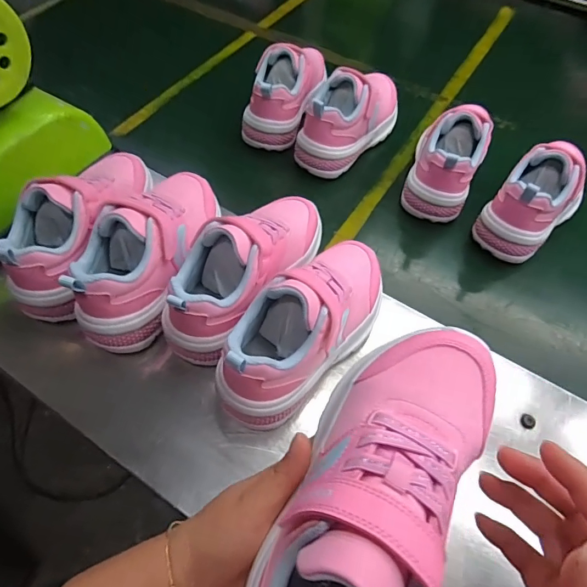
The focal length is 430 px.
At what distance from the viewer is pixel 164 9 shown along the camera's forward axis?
0.726 meters

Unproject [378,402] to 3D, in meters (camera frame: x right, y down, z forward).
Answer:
(0.044, 0.057, 0.227)

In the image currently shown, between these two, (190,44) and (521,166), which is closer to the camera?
(521,166)

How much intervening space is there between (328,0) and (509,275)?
2.891 feet

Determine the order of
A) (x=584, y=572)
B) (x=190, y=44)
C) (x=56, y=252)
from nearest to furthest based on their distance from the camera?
(x=584, y=572) → (x=56, y=252) → (x=190, y=44)

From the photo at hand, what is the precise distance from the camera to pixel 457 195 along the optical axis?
19.73 inches

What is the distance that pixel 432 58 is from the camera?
42.04 inches

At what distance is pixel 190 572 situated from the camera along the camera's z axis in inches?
9.55

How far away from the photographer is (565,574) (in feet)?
0.549

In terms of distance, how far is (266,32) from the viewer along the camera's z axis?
2.440 ft

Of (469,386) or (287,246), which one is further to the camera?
(287,246)

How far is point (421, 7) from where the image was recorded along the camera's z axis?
3.136 feet

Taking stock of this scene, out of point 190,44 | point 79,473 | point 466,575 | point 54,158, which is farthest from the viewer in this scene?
point 79,473

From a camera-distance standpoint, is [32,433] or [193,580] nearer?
[193,580]

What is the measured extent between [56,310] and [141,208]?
0.127 meters

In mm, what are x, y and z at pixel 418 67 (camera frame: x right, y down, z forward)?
(312, -561, 1078)

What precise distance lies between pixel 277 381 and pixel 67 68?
0.608 meters

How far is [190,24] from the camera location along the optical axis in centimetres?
74.2

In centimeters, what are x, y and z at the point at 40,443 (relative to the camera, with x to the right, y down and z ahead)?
(-58.7, 34.8, 100.5)

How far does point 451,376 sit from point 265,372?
130mm

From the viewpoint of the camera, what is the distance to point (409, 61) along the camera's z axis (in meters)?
1.065

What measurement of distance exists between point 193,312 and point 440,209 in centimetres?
32.5

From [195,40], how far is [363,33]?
50.0cm
